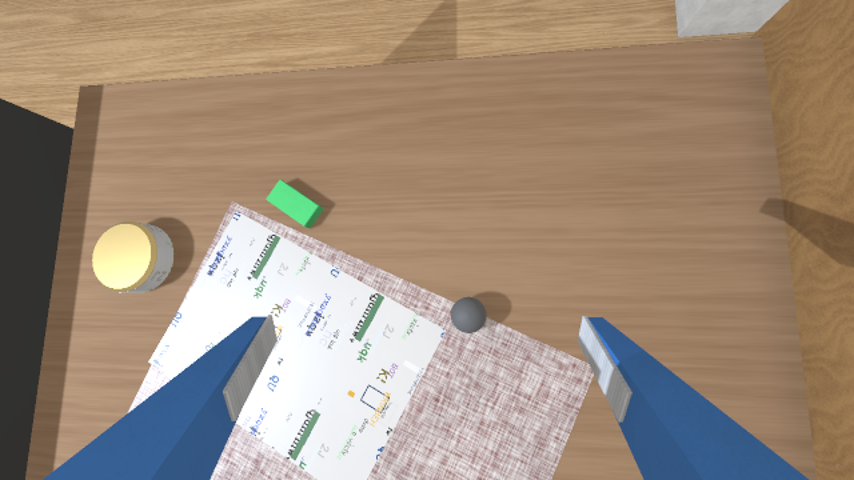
Fingertips: closer than 40 centimetres to the ball? Format: JSON
Answer:
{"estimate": true}
Fingertips: closer than 15 centimetres to the block? Format: JSON
Answer:
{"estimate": false}
Fingertips: closer than 60 centimetres to the sheet of paper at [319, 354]? Format: JSON
Answer:
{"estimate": true}
Fingertips: closer than 70 centimetres to the spot at [344, 206]? Format: JSON
Answer:
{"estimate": true}
Fingertips: closer than 59 centimetres to the spot at [340, 338]? Format: JSON
Answer:
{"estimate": true}
Fingertips: closer than 50 centimetres to the spot at [350, 418]? Format: JSON
Answer:
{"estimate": true}
